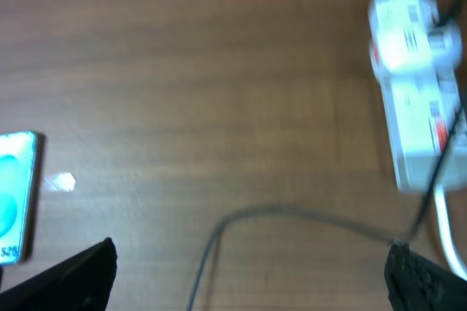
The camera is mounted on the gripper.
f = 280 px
- Say whether the phone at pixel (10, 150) is left of the gripper.
Options: No | Yes
- Yes
